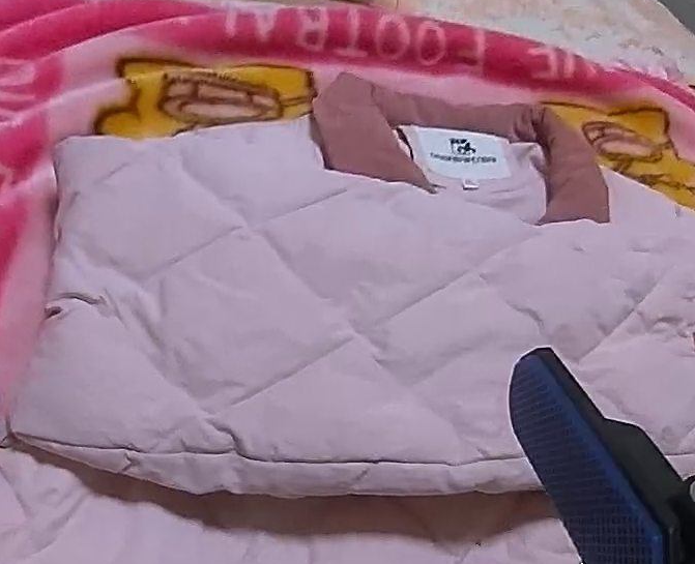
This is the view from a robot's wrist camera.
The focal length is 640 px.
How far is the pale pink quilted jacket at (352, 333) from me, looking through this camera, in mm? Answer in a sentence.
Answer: It's roughly 275 millimetres from the lens.
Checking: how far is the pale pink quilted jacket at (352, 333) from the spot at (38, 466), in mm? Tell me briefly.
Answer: About 145 millimetres, straight-line.
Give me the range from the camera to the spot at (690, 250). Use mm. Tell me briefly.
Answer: Estimated at 414 millimetres.
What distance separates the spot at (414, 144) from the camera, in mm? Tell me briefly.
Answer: 470 millimetres or so.
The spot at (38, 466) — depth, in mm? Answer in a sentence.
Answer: I'd say 236 millimetres.
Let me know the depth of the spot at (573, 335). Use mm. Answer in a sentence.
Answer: It's about 306 millimetres away.
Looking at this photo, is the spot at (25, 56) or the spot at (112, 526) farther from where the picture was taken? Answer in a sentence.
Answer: The spot at (25, 56) is farther.
